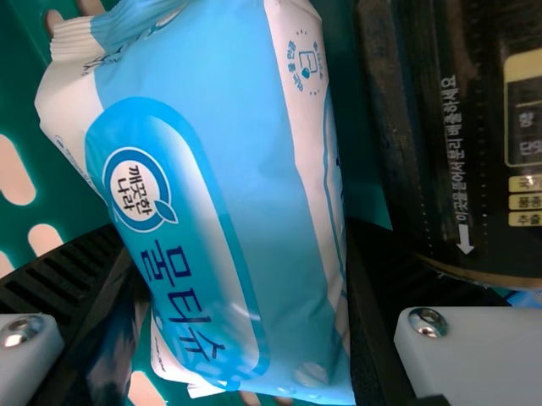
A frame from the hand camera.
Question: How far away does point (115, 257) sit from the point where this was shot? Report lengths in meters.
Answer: I'd say 0.093 meters.

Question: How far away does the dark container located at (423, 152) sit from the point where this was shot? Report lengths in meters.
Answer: I'd say 0.059 meters.

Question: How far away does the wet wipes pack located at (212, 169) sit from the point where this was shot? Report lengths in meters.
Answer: I'd say 0.072 meters.

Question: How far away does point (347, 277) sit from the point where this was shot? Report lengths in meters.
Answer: I'd say 0.088 meters.

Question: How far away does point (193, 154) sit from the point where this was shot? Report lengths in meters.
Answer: I'd say 0.071 meters.

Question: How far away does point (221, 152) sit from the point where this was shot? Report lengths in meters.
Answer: I'd say 0.071 meters.

